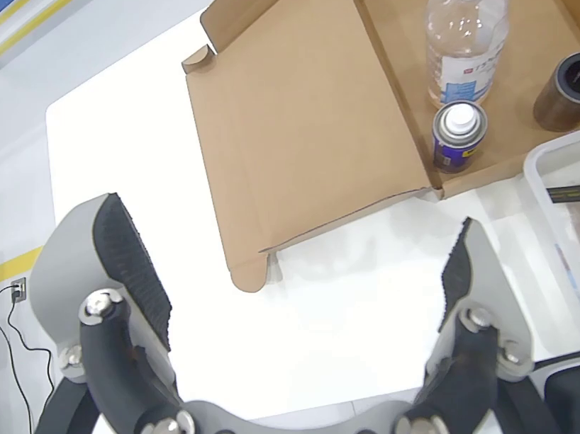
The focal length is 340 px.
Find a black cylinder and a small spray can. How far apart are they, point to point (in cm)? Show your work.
Black cylinder: at (578, 90), depth ~ 30.4 cm
Small spray can: at (461, 137), depth ~ 28.4 cm
Gap in the image plane ~ 13.4 cm
Depth gap = 30.4 - 28.4 = 2.0 cm
Total distance = sqrt(gap in the image plane**2 + depth gap**2) = sqrt(13.4**2 + 2.0**2) = 13.5 cm
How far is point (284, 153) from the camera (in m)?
0.414
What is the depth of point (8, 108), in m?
2.002
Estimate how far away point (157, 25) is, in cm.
168.7
